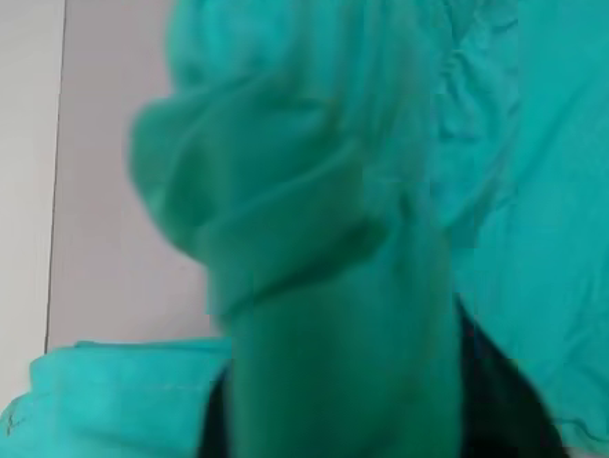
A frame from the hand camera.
Find the distance between the spot at pixel (104,229) and the camera.
The z-distance from the camera to the spot at pixel (104,229) is 30.0 centimeters.
Is the spot at pixel (90,218) nearer to the point the photo was taken from than the spot at pixel (535,309)? Answer yes or no.
no
which one is more distant the spot at pixel (137,273) or the spot at pixel (61,388)
Of the spot at pixel (137,273) and the spot at pixel (61,388), the camera is farther from the spot at pixel (137,273).
Distance of the spot at pixel (57,386) from the lens?
The depth of the spot at pixel (57,386) is 20.1 centimeters.
Depth reading at the spot at pixel (54,305)?
Along the camera's viewing axis, the spot at pixel (54,305) is 28.0 centimeters out.
What's the length of the vector from the spot at pixel (104,229) to the spot at pixel (535,309)?
As the crow flies, the spot at pixel (104,229) to the spot at pixel (535,309) is 22.4 centimeters.
